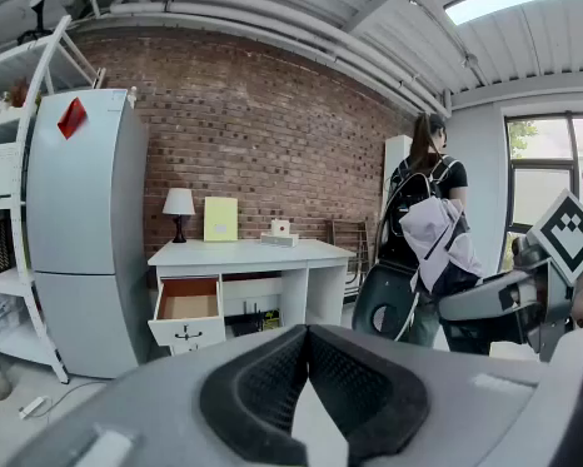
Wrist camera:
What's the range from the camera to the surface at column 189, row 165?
1317 millimetres.
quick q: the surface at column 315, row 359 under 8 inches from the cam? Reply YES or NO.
YES.
